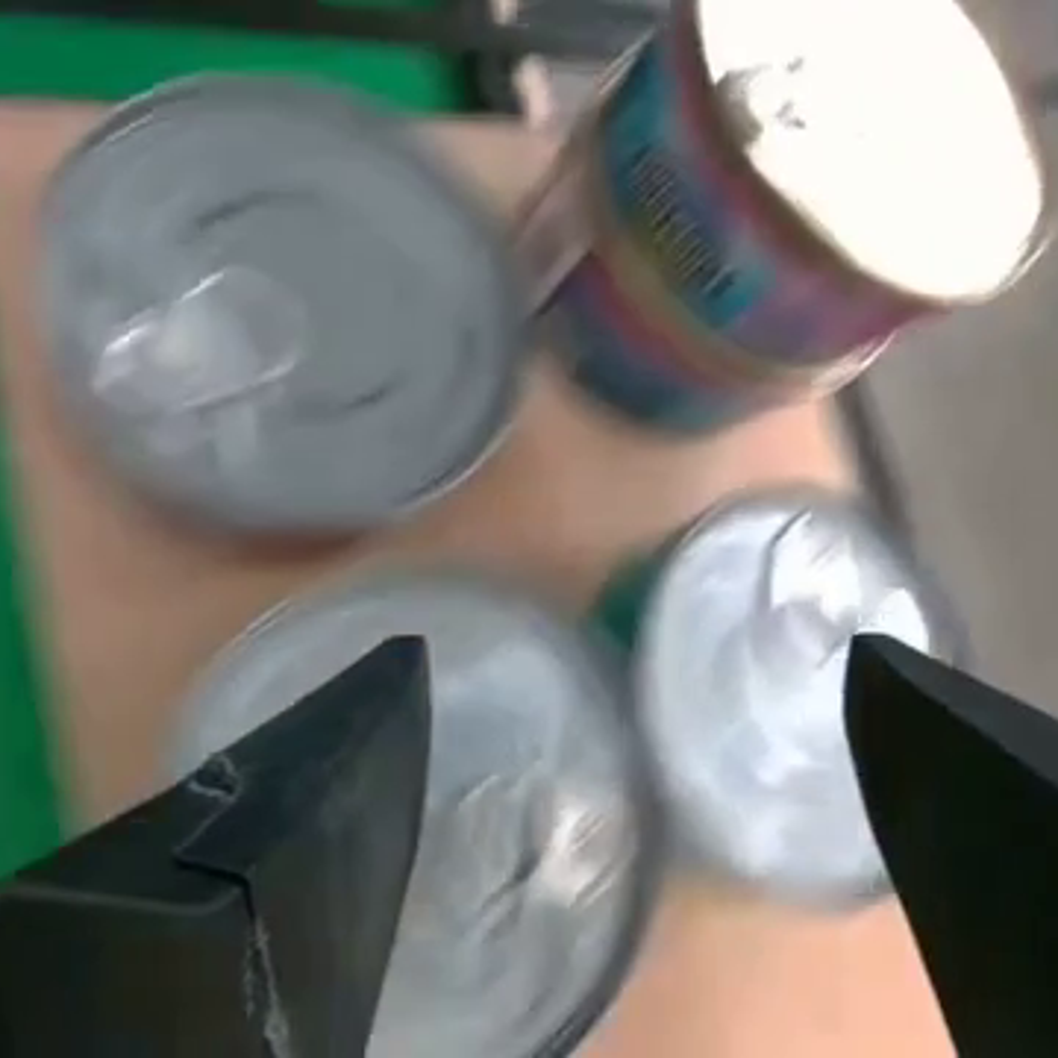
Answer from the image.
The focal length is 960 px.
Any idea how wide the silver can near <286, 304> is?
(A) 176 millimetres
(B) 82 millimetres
B

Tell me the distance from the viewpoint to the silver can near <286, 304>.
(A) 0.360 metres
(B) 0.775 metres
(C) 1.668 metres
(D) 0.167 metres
D

